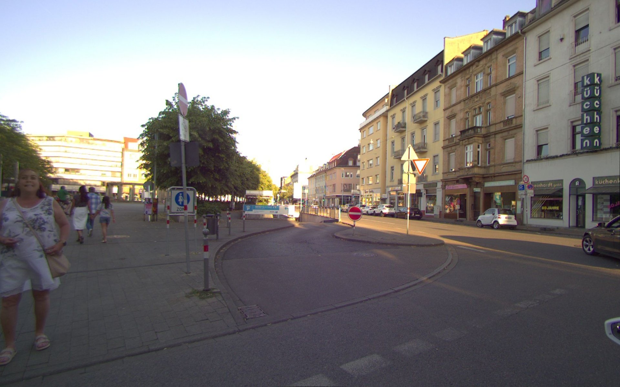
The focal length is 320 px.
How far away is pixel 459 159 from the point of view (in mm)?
33134

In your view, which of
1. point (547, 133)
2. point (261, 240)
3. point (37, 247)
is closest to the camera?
point (37, 247)

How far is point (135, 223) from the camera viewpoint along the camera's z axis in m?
15.0

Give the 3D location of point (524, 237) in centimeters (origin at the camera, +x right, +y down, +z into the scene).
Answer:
(949, 181, 1424)

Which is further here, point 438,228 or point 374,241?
point 438,228

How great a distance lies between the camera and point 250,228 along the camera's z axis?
15.2 metres

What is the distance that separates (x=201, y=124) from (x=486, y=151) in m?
27.1

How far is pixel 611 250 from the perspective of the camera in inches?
344

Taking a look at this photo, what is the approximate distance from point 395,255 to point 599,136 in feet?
68.3

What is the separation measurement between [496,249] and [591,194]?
1668 cm

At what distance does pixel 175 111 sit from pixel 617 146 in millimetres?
25764

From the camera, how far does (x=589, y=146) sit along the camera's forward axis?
840 inches

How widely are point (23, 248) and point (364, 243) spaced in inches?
385

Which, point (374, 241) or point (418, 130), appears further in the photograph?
point (418, 130)

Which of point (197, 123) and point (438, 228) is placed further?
point (438, 228)

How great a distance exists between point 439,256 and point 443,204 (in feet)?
99.2

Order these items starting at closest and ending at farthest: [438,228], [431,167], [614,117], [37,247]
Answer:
[37,247] → [438,228] → [614,117] → [431,167]

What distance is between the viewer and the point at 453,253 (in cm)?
1033

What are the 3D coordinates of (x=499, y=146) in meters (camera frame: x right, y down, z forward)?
(17.17, -4.34, 29.15)

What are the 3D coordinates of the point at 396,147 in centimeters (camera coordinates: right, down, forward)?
(1322, -727, 4977)

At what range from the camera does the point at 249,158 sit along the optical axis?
5159 cm

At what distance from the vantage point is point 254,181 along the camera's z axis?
5065 centimetres

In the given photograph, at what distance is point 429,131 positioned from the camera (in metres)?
40.7
